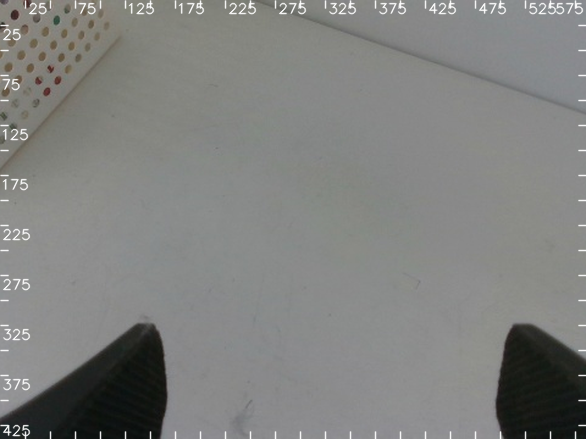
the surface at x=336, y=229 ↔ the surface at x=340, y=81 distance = 16.6 centimeters.
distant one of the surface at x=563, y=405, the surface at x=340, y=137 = The surface at x=340, y=137.
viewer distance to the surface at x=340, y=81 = 55.1 centimeters.
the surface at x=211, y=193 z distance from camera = 49.1 centimeters.
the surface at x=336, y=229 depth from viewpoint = 47.4 centimeters.
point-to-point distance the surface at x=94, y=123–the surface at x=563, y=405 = 51.5 centimeters.
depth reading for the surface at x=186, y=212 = 48.4 centimeters.
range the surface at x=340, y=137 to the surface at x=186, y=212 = 16.0 centimeters.
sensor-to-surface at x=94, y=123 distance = 53.3 centimeters.
